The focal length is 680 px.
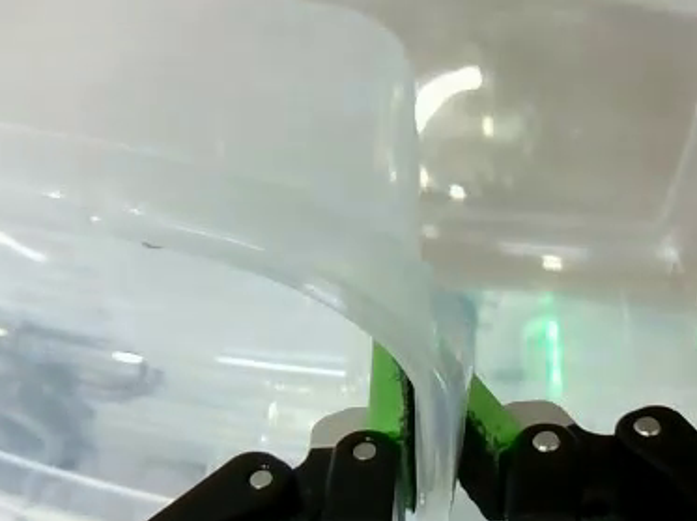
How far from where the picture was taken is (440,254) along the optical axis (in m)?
0.385

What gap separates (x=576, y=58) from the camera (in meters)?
0.299

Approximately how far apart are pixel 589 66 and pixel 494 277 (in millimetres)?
140

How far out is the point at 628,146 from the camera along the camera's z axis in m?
0.323

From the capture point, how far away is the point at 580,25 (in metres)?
0.287

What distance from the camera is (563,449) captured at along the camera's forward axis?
0.358 ft

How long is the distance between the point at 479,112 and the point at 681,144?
0.356 feet

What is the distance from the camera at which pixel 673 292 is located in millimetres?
378

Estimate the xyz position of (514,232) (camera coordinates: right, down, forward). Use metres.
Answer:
(0.092, -0.015, 0.369)

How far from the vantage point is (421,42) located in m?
0.306

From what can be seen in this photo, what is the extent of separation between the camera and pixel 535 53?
30.1 centimetres

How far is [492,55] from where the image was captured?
1.001 feet

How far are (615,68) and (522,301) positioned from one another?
0.499ft

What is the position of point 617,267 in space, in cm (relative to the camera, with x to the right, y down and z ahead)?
(15.6, 0.6, 37.4)

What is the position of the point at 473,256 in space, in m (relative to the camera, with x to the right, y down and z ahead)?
(0.071, -0.002, 0.383)
